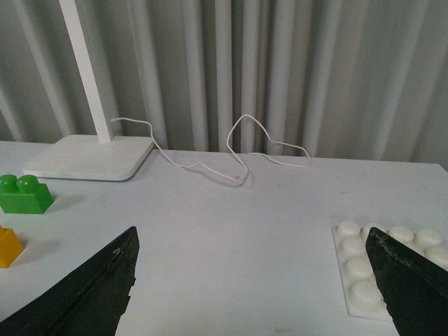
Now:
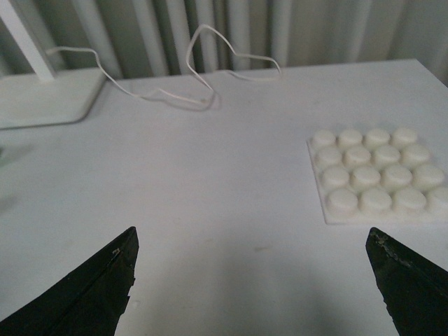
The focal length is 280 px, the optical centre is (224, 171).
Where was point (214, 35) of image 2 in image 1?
[253, 123]
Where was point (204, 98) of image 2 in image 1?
[238, 175]
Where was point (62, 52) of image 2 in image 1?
[122, 121]
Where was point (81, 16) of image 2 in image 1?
[145, 96]
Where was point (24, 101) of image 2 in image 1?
[82, 157]
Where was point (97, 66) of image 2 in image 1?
[149, 136]
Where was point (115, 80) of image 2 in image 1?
[162, 149]
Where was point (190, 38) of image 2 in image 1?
[233, 123]
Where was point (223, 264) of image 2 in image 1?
out of view
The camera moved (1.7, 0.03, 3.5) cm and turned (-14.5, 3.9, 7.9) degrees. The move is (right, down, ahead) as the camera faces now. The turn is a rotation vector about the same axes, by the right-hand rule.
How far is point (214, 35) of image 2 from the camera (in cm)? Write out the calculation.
Match in image 1: (253, 123)
Lens distortion: small
Corrected for the turn = (253, 123) rotated by (14.5, -3.9, -7.9) degrees = (223, 43)
Parallax in x = 223 - 214 = 9 px, too small to triangulate
Depth by eye ≈ 48.6 cm
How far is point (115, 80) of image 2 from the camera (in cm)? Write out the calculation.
Match in image 1: (162, 149)
Lens distortion: small
Corrected for the turn = (162, 149) rotated by (14.5, -3.9, -7.9) degrees = (130, 85)
Parallax in x = 130 - 115 = 15 px
Pixels from centre = 130 - 224 = -94 px
Depth = (focal length · move right - pixels from centre · move ahead) / parallax = (280 · 1.7 - (-94) · 3.5) / 15 = (476 - (-329)) / 15 = 805 / 15 = 53.7 cm
